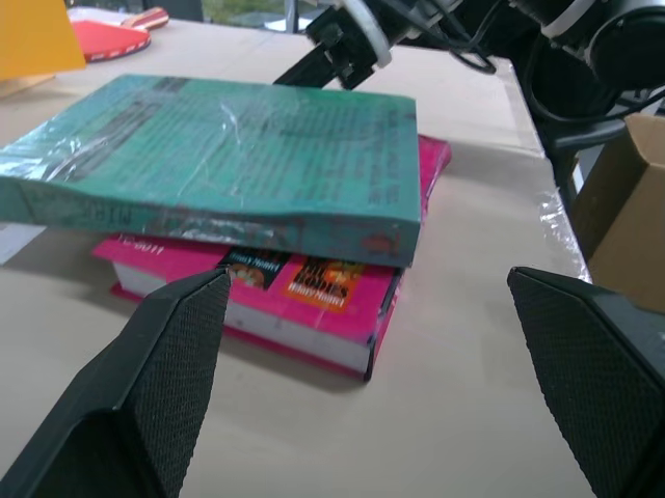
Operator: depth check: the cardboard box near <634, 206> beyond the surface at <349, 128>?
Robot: yep
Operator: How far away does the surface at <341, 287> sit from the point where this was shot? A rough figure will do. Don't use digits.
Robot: two hundred six millimetres
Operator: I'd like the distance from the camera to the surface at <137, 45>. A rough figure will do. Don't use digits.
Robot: five hundred forty-four millimetres
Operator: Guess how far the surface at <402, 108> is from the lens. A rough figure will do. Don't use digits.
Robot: two hundred ninety-two millimetres
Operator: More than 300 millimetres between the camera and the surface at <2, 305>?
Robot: nope
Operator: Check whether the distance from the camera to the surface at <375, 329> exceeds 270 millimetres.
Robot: nope
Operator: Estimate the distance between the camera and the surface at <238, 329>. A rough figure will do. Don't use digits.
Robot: two hundred fourteen millimetres
